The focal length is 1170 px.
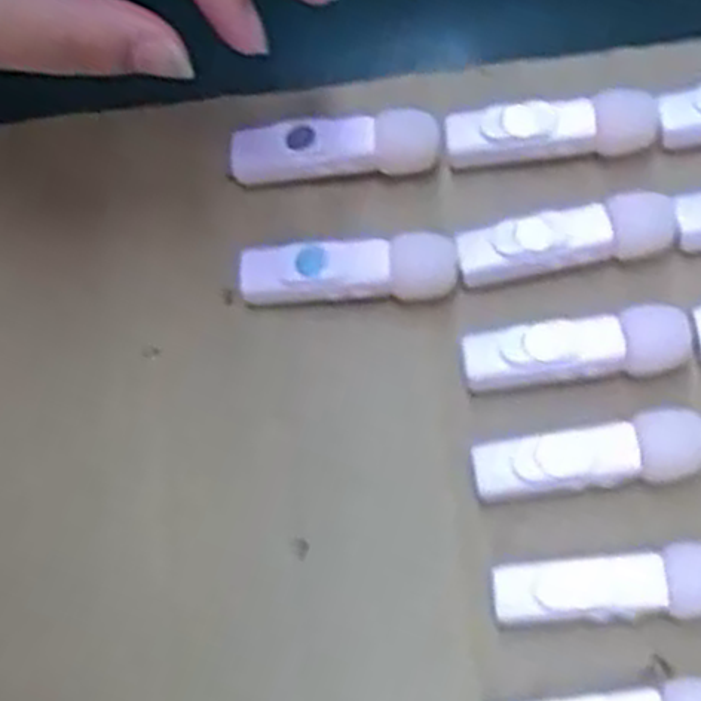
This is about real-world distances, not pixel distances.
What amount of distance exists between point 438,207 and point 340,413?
0.076 metres

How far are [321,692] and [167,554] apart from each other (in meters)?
0.059

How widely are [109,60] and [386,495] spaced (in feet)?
0.462

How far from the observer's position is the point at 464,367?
1.116 ft

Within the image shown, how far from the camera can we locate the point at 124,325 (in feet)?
1.190

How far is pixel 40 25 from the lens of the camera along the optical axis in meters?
0.291

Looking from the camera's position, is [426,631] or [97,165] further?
[97,165]

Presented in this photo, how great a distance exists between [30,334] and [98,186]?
5.3 cm

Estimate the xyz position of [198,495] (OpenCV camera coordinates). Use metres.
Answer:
(-0.044, 0.042, 0.343)

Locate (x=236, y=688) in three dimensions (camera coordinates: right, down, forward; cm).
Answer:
(-3.1, 9.3, 32.4)

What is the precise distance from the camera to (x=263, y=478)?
0.344m

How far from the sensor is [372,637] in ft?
1.066

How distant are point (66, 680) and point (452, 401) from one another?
134 mm

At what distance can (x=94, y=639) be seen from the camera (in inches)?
13.03

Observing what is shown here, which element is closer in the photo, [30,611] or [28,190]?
[30,611]

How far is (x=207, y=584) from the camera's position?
1.097ft

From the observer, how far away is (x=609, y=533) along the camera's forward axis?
0.329 m

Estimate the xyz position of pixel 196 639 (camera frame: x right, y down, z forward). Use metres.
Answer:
(-0.043, 0.081, 0.329)

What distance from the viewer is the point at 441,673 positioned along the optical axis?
12.57 inches

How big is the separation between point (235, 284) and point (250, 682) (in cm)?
11.9
